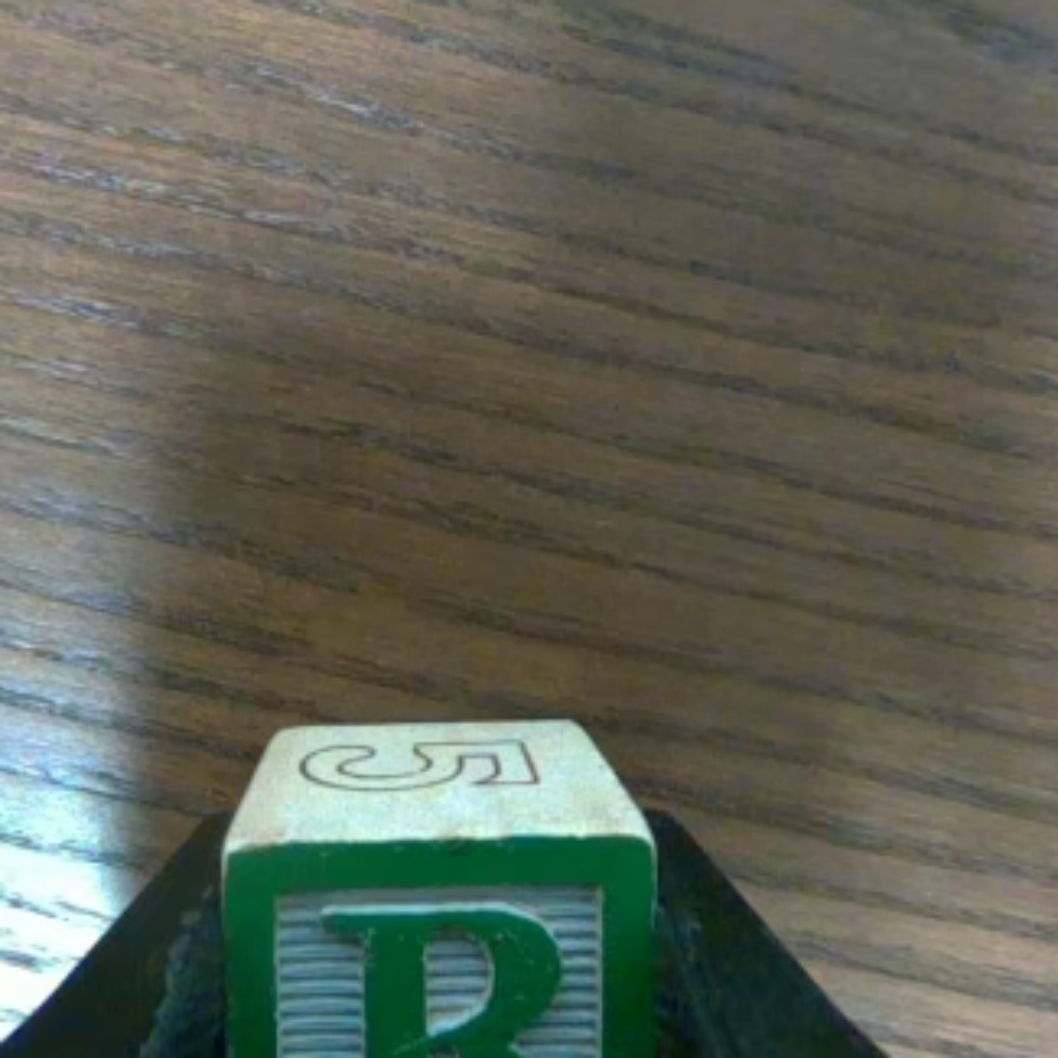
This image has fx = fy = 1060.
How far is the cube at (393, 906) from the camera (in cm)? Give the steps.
True size ~ 2.9 cm
Edges: (226, 906), (652, 906)
Size in pixels = 652 - 226 = 426 px
Depth = focal length * true size / size in pixels = 1060 * 2.9 / 426 = 7.2 cm
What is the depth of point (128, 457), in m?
0.100
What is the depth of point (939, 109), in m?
0.103
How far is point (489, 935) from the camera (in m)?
0.072
